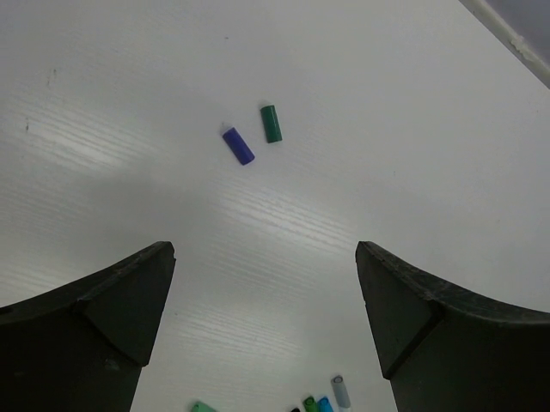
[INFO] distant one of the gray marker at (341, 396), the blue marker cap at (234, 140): The gray marker.
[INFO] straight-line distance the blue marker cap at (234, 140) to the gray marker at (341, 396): 27.4 cm.
